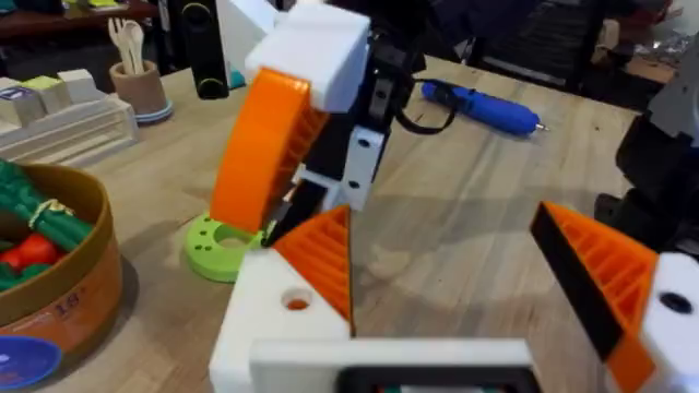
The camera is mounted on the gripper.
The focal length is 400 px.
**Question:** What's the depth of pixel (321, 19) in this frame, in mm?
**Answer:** roughly 152 mm

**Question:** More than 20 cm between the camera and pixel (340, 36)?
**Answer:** nope

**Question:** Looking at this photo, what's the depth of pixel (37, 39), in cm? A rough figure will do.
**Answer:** roughly 263 cm

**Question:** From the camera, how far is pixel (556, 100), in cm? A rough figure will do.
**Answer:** roughly 79 cm

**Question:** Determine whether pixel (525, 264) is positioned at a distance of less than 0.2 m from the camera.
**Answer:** nope

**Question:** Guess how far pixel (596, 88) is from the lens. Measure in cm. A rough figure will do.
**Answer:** roughly 141 cm

